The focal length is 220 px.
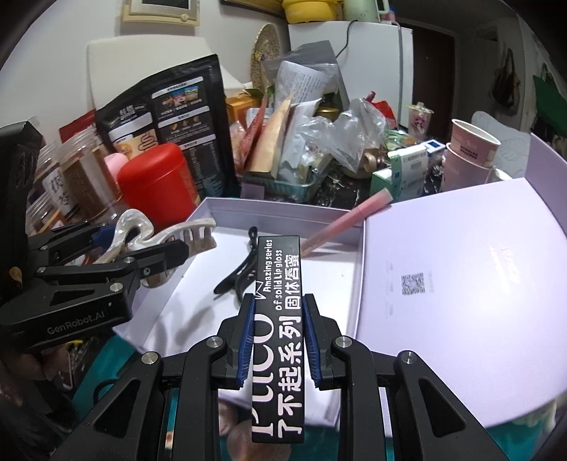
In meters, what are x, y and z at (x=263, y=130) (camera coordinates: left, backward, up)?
(0.026, -0.338, 0.190)

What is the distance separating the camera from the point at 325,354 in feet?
0.238

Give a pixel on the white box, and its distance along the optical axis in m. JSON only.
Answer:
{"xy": [227, 216], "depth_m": 0.315}

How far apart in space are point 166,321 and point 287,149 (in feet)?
1.029

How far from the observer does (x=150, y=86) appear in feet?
0.770

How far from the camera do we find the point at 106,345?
202 mm

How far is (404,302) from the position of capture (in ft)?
0.451

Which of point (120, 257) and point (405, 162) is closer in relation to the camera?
point (120, 257)

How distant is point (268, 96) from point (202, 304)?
514 mm

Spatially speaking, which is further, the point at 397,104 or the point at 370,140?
the point at 397,104

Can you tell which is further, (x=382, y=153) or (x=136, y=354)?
(x=382, y=153)

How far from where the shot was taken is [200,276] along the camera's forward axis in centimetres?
27.1

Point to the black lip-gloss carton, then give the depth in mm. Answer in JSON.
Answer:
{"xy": [280, 319], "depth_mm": 104}

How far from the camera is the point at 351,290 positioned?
9.16 inches

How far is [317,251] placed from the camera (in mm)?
278

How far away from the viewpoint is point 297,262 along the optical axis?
121 millimetres

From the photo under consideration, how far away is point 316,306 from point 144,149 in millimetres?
351

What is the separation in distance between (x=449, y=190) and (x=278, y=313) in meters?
0.327

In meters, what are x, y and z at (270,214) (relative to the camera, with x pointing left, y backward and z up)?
(0.011, -0.286, 0.037)
